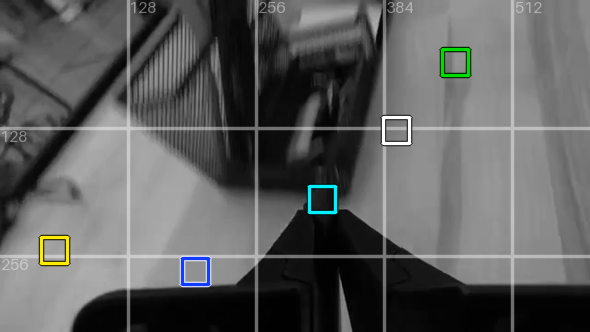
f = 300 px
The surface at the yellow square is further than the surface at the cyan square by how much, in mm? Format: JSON {"answer_mm": 184}
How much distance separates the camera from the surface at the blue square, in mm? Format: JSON {"answer_mm": 205}
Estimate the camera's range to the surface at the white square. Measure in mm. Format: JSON {"answer_mm": 201}
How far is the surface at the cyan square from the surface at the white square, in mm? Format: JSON {"answer_mm": 120}
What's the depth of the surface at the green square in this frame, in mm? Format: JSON {"answer_mm": 211}
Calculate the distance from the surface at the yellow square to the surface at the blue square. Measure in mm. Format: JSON {"answer_mm": 184}
